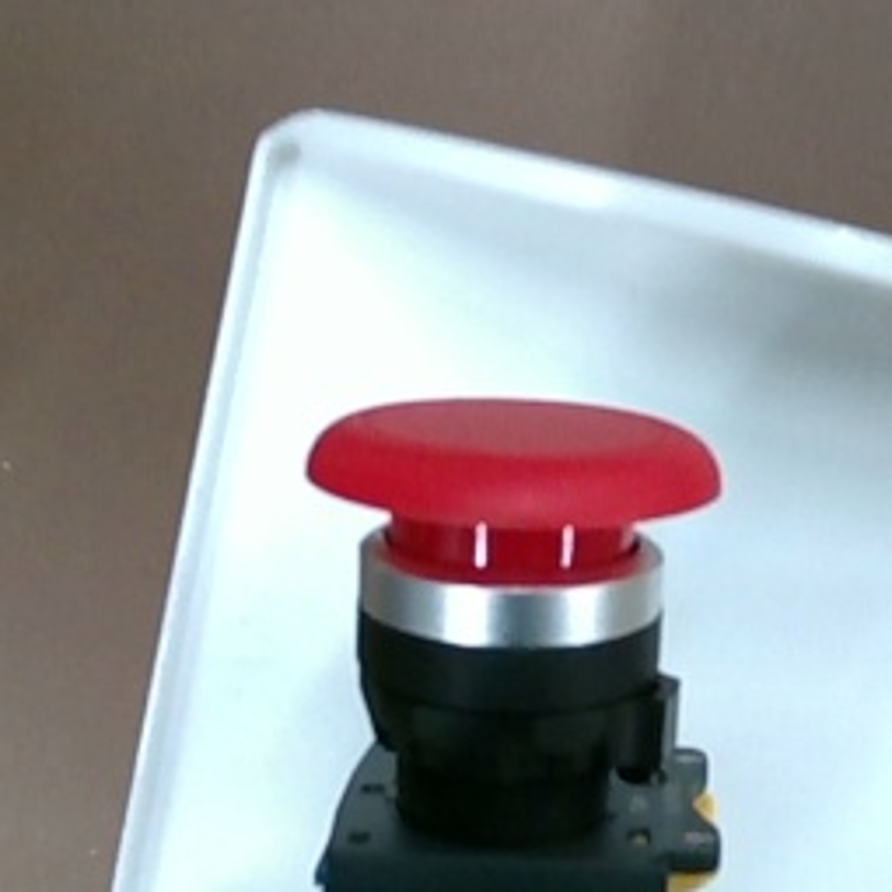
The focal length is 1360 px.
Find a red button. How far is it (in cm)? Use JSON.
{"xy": [498, 487], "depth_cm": 12.0}
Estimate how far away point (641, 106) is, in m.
0.352
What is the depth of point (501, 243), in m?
0.208
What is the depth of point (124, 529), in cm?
37.7
